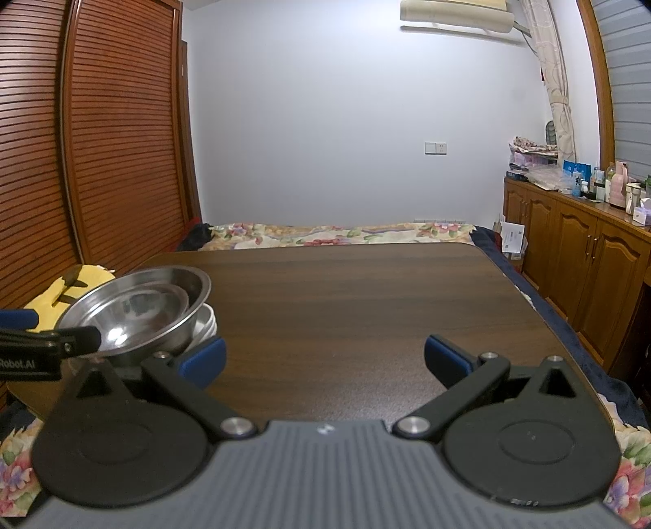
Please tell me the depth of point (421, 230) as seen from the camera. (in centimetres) 140.1 cm.
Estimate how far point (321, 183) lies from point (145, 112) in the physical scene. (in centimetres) 134.6 cm.
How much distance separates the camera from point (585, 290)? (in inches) 39.5 in.
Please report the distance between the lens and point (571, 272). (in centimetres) 112.9 cm.
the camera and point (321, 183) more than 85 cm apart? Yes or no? Yes.
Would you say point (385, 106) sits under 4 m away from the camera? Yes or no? Yes.
